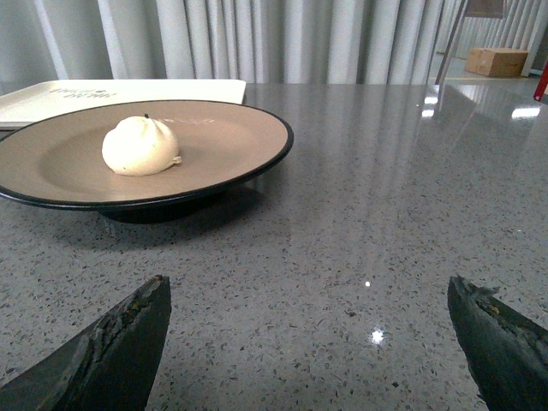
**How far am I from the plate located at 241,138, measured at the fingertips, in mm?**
approx 235 millimeters

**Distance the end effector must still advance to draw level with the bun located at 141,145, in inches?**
Approx. 6.4 inches.

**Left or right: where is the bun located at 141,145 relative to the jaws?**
Left, that's it.

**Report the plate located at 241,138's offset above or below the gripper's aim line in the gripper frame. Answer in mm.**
Move 31 millimeters down.

